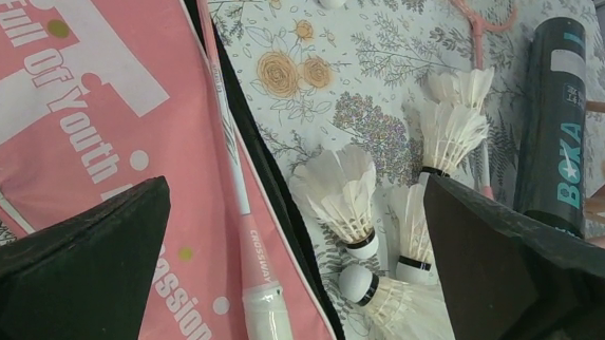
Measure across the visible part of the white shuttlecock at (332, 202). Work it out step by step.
True size ≈ 5.1 cm
Endpoints: (297, 203), (370, 201)
Size in pixels = √((370 - 297)² + (203 - 201)²) = 73 px
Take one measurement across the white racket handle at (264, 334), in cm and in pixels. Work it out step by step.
True size ≈ 2.5 cm
Endpoints: (248, 337), (291, 329)
Size in pixels = √((291 - 248)² + (337 - 329)²) = 44 px
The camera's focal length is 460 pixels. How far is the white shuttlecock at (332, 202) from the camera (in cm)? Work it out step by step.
Depth = focal length · true size / size in pixels = 460 · 5.1 / 73 = 32.1 cm
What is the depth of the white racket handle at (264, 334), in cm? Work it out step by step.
Depth = focal length · true size / size in pixels = 460 · 2.5 / 44 = 26.1 cm
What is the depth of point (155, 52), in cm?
28.8
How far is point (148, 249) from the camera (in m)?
0.130
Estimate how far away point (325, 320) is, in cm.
30.3
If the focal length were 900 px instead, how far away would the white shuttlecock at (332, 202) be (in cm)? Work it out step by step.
Depth = focal length · true size / size in pixels = 900 · 5.1 / 73 = 62.9 cm
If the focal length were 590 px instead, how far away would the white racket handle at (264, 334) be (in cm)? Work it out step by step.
Depth = focal length · true size / size in pixels = 590 · 2.5 / 44 = 33.5 cm
